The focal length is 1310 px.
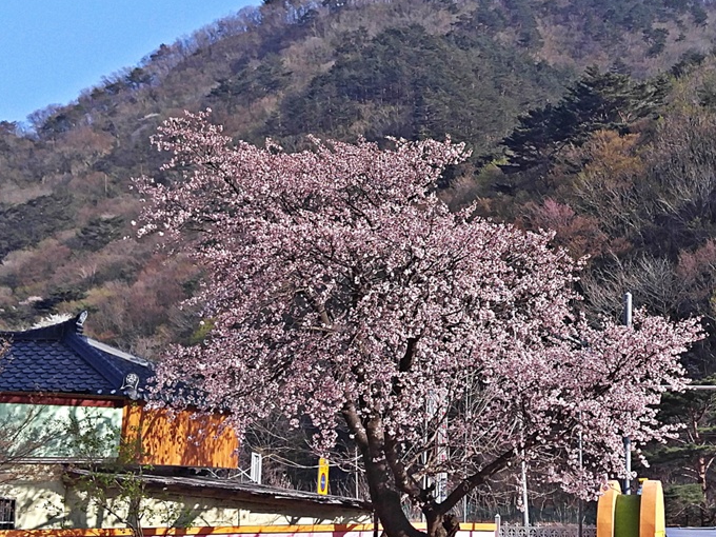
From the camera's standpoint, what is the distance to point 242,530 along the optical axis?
21.9 meters

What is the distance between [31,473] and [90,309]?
180ft

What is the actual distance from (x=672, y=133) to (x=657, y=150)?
5.10 ft

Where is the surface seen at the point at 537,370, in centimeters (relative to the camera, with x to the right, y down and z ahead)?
(245, 139, 1785)

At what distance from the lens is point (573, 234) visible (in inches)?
2254

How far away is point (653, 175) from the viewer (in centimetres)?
6077

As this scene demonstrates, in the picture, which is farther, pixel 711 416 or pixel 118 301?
pixel 118 301

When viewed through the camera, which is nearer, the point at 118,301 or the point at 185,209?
the point at 185,209

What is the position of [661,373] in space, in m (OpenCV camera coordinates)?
(4.33, 1.50, 18.46)

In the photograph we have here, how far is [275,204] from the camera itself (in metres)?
20.2

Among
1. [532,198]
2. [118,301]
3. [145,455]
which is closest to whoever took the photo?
[145,455]

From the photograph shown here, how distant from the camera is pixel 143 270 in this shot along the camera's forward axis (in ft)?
262

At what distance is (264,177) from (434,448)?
485cm

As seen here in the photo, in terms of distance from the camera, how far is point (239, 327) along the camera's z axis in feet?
64.5

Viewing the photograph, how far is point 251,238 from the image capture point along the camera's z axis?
19.8m

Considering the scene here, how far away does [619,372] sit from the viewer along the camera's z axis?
18.2 m

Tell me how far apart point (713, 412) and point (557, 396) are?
2514 cm

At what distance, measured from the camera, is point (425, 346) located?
18.5m

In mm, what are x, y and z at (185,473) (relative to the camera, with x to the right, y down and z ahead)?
(-2989, 3576, 23301)

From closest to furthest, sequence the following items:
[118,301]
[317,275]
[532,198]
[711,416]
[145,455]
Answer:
[317,275] < [145,455] < [711,416] < [532,198] < [118,301]

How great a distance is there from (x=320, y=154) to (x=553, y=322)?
4.63 meters

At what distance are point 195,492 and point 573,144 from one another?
150ft

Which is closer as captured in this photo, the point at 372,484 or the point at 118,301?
the point at 372,484
